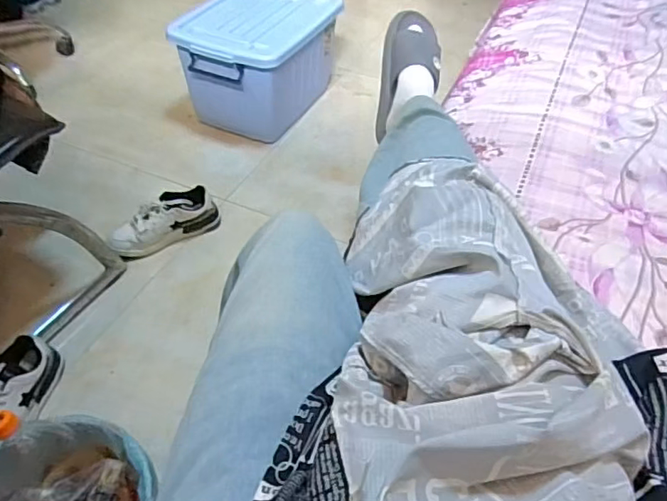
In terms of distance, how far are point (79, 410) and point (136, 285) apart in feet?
0.954

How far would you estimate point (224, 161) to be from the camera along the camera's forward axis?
1.539 m

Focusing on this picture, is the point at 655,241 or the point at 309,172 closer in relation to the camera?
the point at 655,241

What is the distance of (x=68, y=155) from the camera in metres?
1.401

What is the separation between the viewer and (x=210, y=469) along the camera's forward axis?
0.384 m

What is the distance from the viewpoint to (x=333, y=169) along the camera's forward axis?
1.532 m

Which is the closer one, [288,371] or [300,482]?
[300,482]

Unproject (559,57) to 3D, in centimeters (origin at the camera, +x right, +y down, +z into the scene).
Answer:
(44.3, -37.7, 106.2)

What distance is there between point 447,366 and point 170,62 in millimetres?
1841

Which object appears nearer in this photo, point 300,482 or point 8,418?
point 300,482

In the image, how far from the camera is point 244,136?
1.553m

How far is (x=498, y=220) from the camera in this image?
0.571 m

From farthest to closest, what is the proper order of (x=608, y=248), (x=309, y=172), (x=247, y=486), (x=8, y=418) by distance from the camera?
(x=309, y=172), (x=608, y=248), (x=8, y=418), (x=247, y=486)

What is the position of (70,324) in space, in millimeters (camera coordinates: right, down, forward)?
(-554, 155, 1132)

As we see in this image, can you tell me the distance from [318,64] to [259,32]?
237mm

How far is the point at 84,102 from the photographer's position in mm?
1742

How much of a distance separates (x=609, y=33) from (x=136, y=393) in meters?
1.238

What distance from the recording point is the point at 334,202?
1.459m

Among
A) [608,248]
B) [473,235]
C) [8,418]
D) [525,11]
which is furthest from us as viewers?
[525,11]

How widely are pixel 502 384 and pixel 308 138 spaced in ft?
4.236

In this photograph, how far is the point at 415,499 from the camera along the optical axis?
0.328 metres

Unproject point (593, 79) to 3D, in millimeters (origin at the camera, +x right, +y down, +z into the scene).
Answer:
(489, -322, 1019)

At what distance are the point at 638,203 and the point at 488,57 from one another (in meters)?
0.482
